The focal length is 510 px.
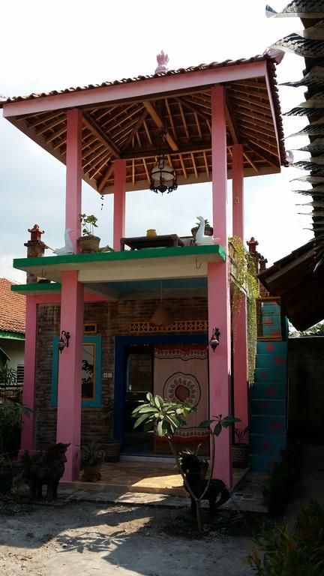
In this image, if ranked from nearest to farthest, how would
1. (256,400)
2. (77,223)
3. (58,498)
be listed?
(58,498) < (77,223) < (256,400)

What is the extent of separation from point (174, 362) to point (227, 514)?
4431 millimetres

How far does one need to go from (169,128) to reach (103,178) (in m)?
2.34

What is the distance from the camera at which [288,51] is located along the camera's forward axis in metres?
2.50

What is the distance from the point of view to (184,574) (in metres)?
4.87

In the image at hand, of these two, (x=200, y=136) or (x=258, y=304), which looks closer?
(x=200, y=136)

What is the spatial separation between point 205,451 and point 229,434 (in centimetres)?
262

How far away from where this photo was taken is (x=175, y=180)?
9.86 metres

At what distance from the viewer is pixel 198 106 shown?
32.7 feet

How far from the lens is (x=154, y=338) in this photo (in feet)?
35.3

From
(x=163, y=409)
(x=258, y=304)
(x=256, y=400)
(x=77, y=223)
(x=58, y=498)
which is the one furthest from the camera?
(x=258, y=304)

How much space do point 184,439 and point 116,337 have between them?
253 centimetres

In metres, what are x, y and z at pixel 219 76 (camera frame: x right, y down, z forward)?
(0.89, -3.30, 7.95)

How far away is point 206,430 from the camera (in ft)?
33.6

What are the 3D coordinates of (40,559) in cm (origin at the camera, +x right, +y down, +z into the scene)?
(-125, 280, 527)

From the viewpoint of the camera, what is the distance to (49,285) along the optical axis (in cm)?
1062

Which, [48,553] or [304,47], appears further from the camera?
[48,553]

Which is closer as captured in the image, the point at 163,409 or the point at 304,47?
the point at 304,47

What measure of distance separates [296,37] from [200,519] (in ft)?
17.6

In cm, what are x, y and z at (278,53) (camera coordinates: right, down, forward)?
(175, -352, 765)

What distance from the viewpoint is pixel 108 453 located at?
33.1ft

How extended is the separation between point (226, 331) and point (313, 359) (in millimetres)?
6649

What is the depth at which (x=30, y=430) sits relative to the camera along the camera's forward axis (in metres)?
10.9
